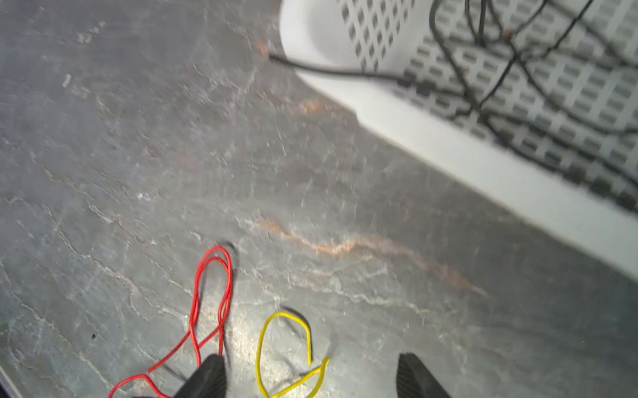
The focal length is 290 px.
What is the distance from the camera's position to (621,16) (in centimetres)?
20.8

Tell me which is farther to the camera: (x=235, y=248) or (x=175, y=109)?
(x=175, y=109)

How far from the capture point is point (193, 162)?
26.2 cm

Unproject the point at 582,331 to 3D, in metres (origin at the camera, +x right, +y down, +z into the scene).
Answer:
(0.165, 0.078, 0.188)

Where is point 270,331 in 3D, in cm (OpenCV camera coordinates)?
(-3.8, 9.6, 22.4)

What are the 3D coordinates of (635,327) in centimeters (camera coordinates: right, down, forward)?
(19.3, 7.4, 18.4)

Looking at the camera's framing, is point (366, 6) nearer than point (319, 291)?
Yes

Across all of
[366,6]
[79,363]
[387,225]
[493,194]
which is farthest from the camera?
[79,363]

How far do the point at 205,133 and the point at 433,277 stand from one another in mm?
220

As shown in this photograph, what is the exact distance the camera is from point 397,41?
226 mm

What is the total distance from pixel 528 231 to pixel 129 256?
31.8cm

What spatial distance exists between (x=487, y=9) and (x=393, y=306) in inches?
8.57

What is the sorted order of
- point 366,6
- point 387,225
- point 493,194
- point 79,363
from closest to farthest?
point 493,194 → point 366,6 → point 387,225 → point 79,363

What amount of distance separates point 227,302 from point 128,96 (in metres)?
0.216

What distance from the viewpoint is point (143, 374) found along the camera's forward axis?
0.238 metres

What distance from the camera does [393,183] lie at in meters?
0.225

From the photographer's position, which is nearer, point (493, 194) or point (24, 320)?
point (493, 194)

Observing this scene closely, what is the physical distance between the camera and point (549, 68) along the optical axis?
21.1 centimetres

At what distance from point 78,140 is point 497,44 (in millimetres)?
383

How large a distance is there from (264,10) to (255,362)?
0.286 meters

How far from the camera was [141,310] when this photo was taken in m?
0.248

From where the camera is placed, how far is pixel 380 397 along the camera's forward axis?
20.3cm

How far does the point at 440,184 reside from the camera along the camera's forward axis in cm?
21.9
